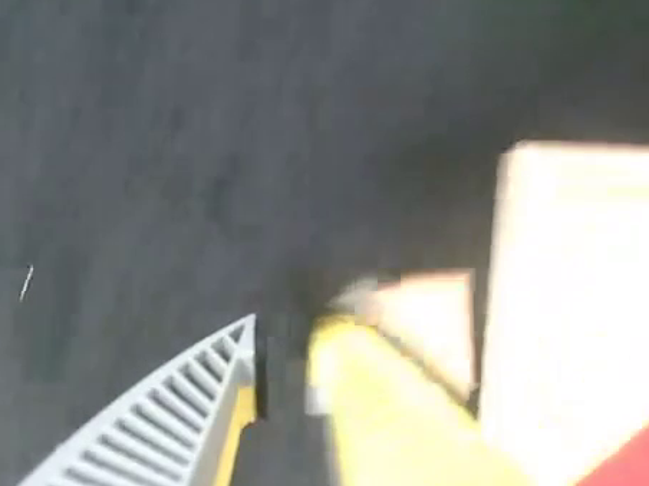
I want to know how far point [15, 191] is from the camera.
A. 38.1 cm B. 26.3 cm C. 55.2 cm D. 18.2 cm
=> D
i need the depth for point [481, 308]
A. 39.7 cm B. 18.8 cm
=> B
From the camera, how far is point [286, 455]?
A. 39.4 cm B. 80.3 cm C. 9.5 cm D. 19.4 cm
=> D
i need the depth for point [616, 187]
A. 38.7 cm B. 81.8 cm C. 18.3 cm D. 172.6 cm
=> C
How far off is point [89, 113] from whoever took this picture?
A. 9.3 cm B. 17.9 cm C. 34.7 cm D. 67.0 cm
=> B
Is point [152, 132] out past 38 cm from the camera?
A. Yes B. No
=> B
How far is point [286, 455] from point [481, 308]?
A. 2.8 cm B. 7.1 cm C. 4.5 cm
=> B
